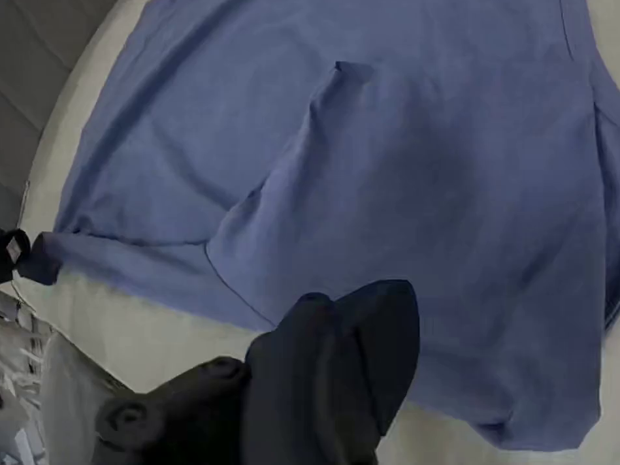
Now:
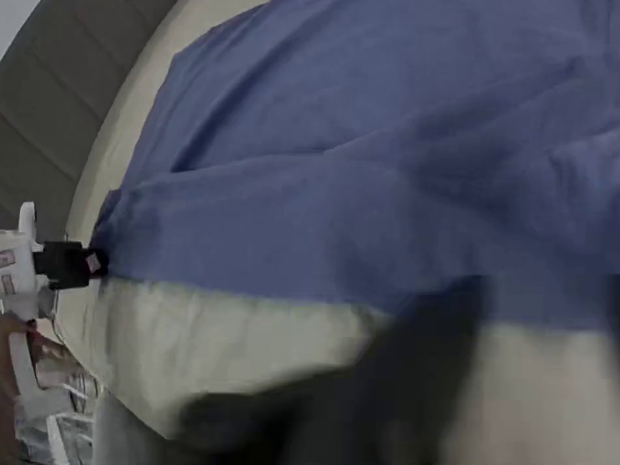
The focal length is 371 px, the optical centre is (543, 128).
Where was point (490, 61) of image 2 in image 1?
out of view
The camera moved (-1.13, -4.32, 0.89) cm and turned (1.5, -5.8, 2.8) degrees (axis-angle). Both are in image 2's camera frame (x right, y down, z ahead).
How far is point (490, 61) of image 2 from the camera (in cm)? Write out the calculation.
Match in image 1: out of view, so can't triangulate
Estimated depth ≈ 25.6 cm
